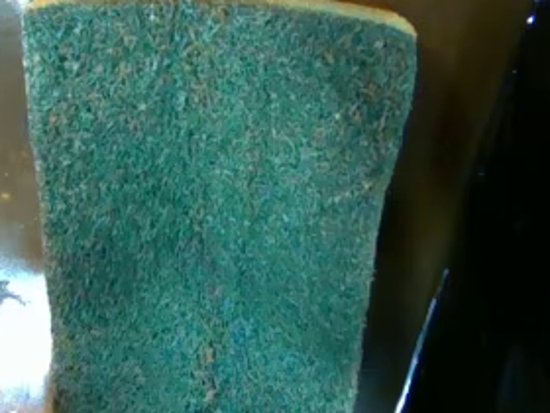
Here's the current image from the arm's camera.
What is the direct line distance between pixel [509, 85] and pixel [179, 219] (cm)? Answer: 7 cm
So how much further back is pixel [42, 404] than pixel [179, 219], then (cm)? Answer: 4 cm
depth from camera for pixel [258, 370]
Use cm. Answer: 10 cm
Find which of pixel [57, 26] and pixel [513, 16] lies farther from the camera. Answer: pixel [513, 16]
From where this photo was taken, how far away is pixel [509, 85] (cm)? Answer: 12 cm
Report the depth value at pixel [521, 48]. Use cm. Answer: 11 cm
